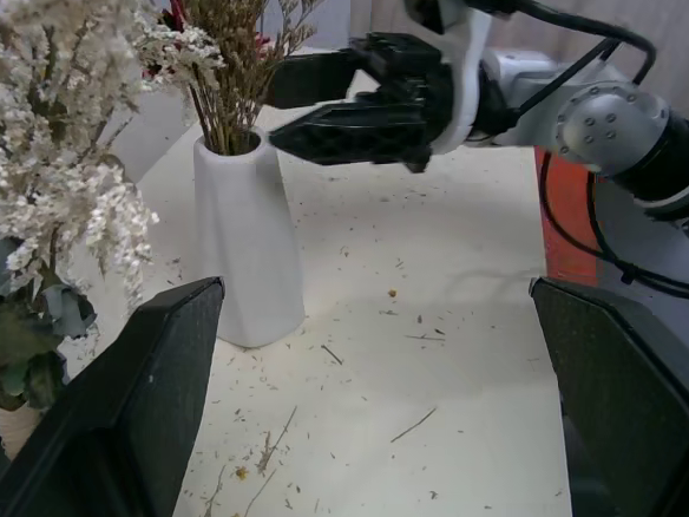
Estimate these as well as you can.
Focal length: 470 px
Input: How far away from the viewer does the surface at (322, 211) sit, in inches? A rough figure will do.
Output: 17 in
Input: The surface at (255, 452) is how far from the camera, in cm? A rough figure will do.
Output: 27 cm
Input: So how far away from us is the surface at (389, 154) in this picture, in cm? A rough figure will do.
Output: 23 cm
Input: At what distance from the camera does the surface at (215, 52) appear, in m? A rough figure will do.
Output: 0.20 m
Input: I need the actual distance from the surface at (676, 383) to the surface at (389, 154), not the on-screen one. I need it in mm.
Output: 183 mm
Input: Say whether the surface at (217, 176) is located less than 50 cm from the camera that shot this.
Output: Yes
